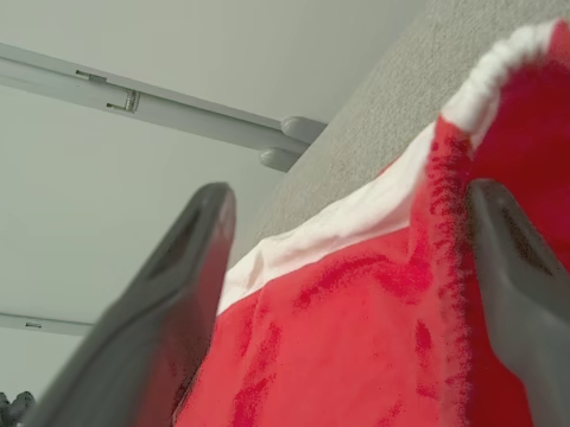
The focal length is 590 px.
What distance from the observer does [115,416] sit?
6.9 cm

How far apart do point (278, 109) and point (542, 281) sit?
2.121 feet

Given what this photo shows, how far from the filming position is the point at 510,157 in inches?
4.89

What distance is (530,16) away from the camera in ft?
0.526

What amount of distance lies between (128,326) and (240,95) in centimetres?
62.9

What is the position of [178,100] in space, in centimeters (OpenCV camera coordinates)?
(-12.5, -13.4, 69.1)

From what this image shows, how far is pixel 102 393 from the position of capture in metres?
0.071

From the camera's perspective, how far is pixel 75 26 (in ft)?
1.956

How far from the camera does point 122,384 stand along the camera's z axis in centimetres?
7.2

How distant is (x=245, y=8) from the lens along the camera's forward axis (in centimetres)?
57.6

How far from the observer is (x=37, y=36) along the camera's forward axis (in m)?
0.608

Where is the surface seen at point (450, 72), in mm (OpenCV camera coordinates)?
(58, -49, 196)

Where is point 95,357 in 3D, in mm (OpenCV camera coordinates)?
(-23, 17, 74)

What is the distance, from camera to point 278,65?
2.116 feet
